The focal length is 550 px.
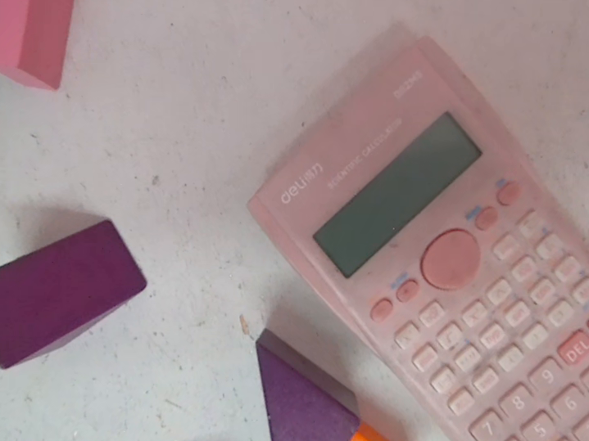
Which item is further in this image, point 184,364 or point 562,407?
point 184,364

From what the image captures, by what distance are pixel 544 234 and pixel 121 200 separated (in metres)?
0.155

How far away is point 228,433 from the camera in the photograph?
20.9 centimetres

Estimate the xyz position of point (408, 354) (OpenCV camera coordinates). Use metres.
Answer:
(0.039, 0.044, 0.193)

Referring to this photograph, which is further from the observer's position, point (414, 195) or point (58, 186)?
point (58, 186)

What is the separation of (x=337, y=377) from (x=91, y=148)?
0.415ft

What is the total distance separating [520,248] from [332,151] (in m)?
0.072

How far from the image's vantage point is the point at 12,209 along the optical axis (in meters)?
0.216

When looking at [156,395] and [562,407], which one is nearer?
[562,407]

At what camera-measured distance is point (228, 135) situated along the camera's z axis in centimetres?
21.2

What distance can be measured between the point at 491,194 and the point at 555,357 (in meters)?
0.057

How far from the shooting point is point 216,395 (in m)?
0.210

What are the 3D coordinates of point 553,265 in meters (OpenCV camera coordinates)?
(0.089, 0.015, 0.192)

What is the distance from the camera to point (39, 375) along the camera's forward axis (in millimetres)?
213

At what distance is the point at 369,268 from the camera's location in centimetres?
19.3

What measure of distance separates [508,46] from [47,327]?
0.623ft

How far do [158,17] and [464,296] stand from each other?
0.495 ft

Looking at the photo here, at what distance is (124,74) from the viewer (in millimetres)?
215

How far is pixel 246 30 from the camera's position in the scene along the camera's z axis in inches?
8.38

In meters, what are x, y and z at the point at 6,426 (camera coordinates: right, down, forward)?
(-0.114, 0.076, 0.214)

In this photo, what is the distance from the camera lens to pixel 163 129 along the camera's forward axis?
0.214 m
